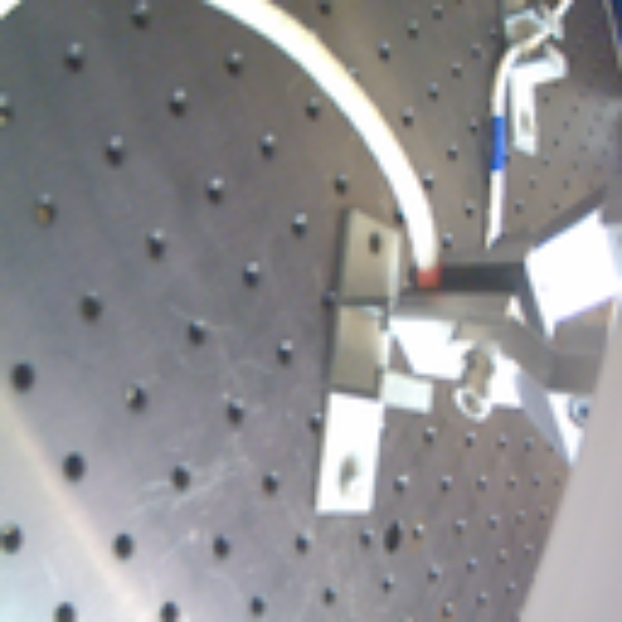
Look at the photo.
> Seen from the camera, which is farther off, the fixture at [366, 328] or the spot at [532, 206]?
the spot at [532, 206]
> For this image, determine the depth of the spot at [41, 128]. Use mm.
132 mm
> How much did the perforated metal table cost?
The photo doesn't show what the table cost, so I can't tell.
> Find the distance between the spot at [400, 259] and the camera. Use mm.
224 mm
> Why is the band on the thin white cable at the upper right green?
It's blue, not green.
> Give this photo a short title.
Metal fixture on a perforated tabletop
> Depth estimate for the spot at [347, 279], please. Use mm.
200 mm
